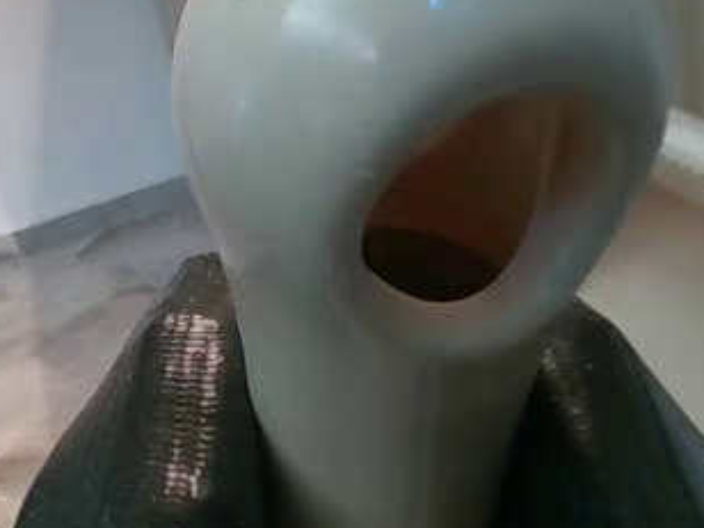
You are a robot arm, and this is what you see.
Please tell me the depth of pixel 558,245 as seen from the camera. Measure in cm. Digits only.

6.2

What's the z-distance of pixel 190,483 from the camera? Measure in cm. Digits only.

6.2

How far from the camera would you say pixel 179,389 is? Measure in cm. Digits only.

6.6

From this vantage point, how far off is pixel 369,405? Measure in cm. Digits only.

6.1

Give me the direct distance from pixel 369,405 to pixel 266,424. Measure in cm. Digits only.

0.9

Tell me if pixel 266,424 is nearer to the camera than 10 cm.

yes

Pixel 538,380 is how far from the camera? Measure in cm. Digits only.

7.3

